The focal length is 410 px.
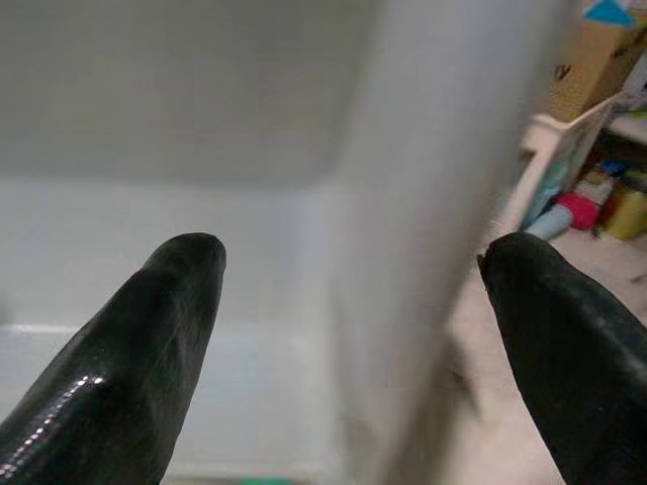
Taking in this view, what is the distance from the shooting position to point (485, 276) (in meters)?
0.09

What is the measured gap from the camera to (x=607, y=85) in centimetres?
101.9

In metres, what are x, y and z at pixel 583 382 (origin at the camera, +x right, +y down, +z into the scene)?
(0.042, 0.023, 0.066)

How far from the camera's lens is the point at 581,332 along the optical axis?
2.64 inches

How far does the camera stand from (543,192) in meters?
1.10

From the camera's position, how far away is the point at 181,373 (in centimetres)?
7.4

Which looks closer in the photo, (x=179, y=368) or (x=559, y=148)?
(x=179, y=368)

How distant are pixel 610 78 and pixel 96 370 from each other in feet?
4.16

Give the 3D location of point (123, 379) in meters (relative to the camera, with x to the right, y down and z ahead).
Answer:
(-0.028, 0.020, 0.057)

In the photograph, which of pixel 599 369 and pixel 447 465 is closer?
pixel 599 369

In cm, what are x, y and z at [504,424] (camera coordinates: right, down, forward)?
(37.3, 38.2, 83.3)

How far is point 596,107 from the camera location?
1.02 m

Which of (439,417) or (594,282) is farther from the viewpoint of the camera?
(439,417)

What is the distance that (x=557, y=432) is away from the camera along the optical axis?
0.07 metres

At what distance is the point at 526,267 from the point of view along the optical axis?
7.8 centimetres

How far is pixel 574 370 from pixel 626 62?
4.168 ft

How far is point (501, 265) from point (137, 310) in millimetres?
70

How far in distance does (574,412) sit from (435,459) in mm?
860

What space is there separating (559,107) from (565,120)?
36mm

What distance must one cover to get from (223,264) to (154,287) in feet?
0.10

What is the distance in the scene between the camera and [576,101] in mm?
995
